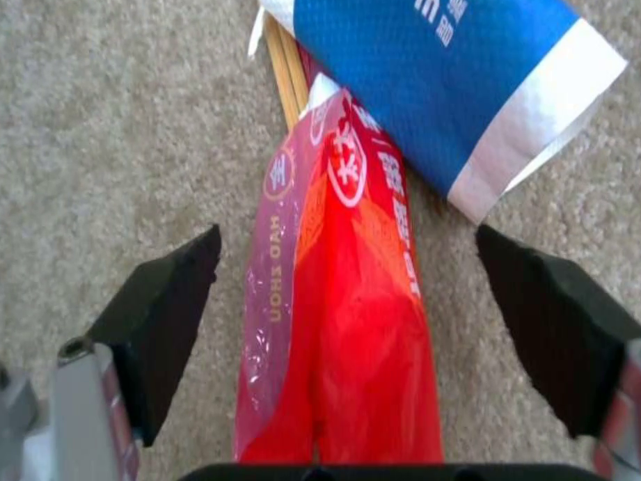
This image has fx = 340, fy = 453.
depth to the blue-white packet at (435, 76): 11.1 centimeters
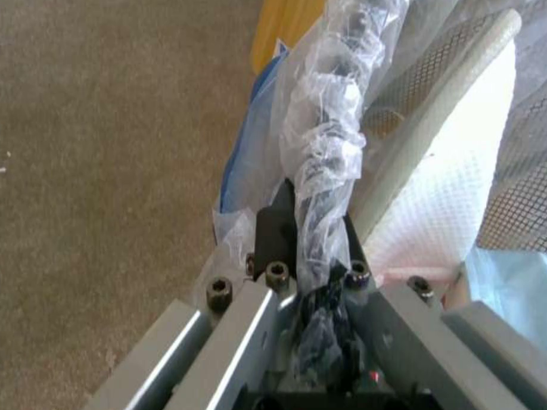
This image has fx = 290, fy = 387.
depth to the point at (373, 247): 16.9 centimeters
